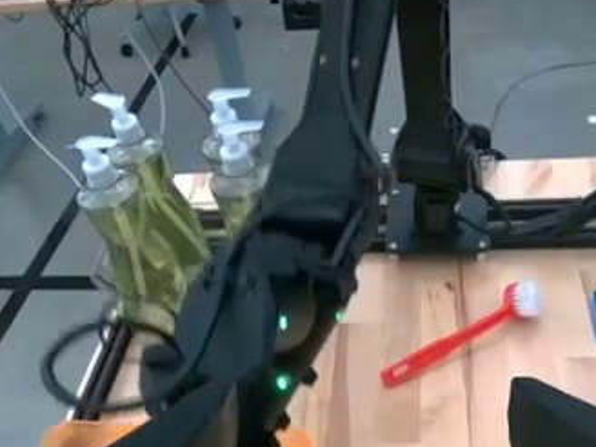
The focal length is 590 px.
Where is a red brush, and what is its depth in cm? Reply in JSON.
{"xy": [520, 298], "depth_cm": 63.2}
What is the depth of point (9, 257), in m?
2.199
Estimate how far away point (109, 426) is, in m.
0.555
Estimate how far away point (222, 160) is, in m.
0.539
